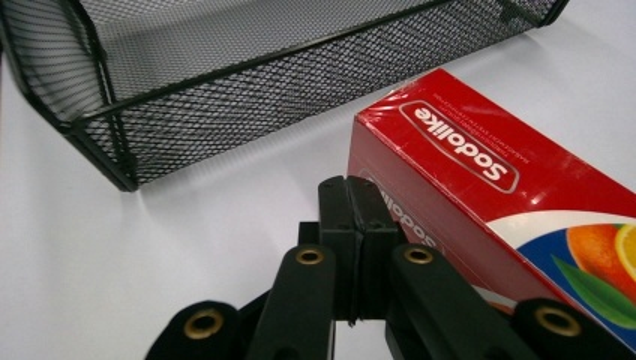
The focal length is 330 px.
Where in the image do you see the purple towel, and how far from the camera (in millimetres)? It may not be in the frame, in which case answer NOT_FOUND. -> NOT_FOUND
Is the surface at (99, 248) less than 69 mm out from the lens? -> no
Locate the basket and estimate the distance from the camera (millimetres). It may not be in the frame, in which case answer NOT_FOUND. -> (248, 96), 154 mm
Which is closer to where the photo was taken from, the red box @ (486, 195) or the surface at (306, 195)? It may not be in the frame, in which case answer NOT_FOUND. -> the red box @ (486, 195)
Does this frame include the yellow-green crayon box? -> no
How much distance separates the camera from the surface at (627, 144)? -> approx. 188 mm
